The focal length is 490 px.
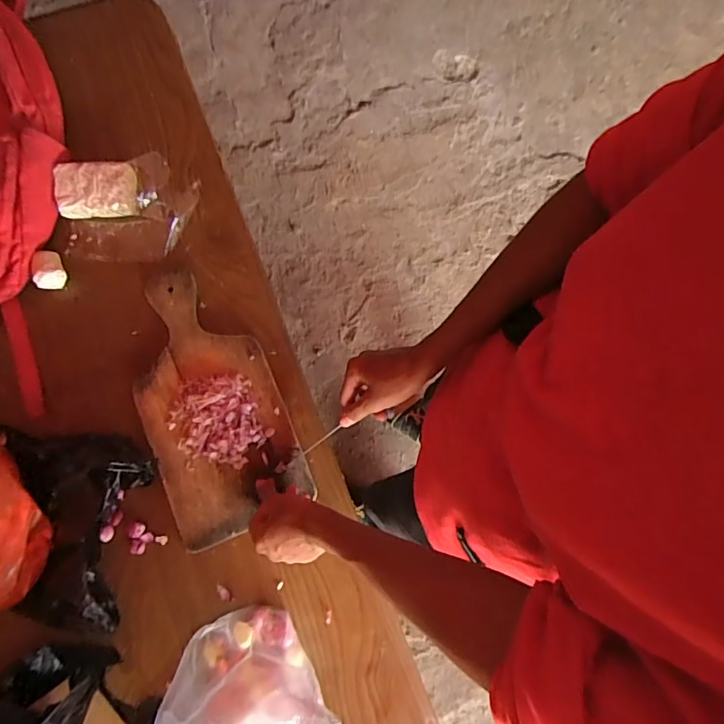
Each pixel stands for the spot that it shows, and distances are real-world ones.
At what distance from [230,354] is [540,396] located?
41.8 cm

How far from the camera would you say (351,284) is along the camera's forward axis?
142.8 cm

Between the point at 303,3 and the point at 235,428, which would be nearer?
the point at 235,428

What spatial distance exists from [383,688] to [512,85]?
5.474 ft

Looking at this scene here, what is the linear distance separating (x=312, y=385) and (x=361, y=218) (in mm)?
525

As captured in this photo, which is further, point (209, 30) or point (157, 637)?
point (209, 30)

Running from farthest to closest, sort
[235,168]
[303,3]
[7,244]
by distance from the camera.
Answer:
[303,3] → [235,168] → [7,244]

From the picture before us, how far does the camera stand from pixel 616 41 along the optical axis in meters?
1.57

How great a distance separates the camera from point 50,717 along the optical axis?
0.45 meters

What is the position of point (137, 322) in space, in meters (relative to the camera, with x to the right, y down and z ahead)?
(-0.294, -0.052, 0.642)

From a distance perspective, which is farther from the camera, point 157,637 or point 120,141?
point 120,141

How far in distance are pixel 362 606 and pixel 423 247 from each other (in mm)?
1093

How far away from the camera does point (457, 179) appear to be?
4.915ft

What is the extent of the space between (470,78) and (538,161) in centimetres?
35.3

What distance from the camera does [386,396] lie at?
52.3 centimetres

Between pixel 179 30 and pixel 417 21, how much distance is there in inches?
30.49

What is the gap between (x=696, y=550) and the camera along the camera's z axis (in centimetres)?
18.9

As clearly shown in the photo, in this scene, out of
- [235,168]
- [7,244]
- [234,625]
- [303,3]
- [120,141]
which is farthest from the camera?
[303,3]

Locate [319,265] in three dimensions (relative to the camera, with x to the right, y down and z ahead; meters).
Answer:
(-0.124, -0.283, 1.439)

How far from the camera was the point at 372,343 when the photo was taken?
1387 mm

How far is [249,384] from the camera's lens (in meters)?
0.62

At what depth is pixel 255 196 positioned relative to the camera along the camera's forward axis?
4.842ft

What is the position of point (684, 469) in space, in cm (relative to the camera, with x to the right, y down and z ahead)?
(14.0, 4.7, 21.2)
